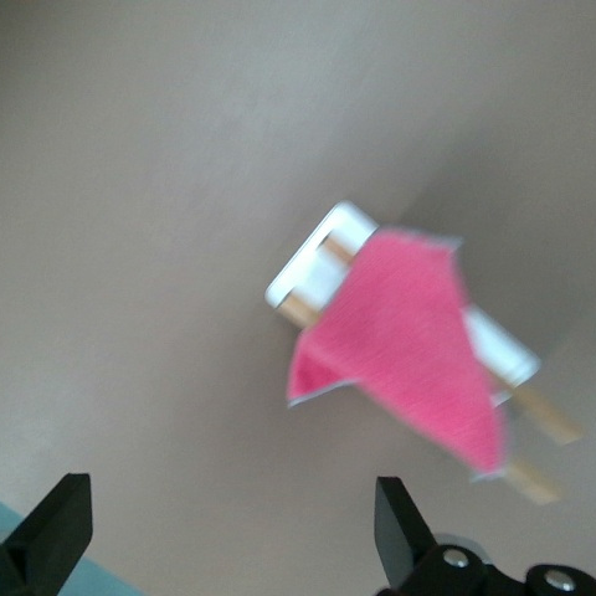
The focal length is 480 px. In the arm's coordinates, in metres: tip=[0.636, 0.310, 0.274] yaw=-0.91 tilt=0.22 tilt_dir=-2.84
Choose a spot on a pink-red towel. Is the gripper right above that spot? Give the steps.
Pink-red towel: pixel (389, 335)
Spot straight below the gripper: (279, 284)
Offset right in the image ≈ 0.075 m
Offset up in the image ≈ 0.000 m
Image right, in the arm's axes = (cos(yaw), sin(yaw)) = (cos(-0.91), sin(-0.91)) = (0.614, -0.790)
Image up, in the arm's axes = (-sin(yaw), cos(yaw)) = (0.790, 0.614)
Move = offset right × image right + offset up × image up = 0.075 × (0.614, -0.790) + 0.000 × (0.790, 0.614) = (0.046, -0.059) m
Goal = tip + move = (0.636, 0.310) + (0.046, -0.059) = (0.682, 0.251) m
Length of the move = √(0.046² + (-0.059)²) = 0.075 m
Lined up (within 0.02 m)? 0.075 ≥ 0.02, so no
